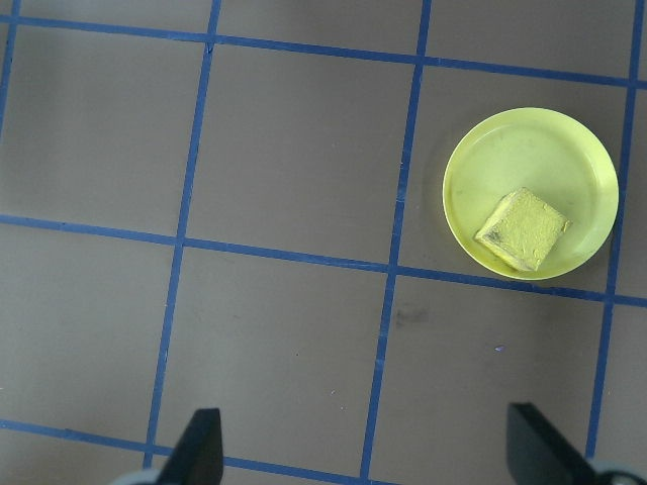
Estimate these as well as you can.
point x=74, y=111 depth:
54.2 centimeters
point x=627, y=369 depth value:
50.3 centimeters
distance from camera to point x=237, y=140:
53.1 centimeters
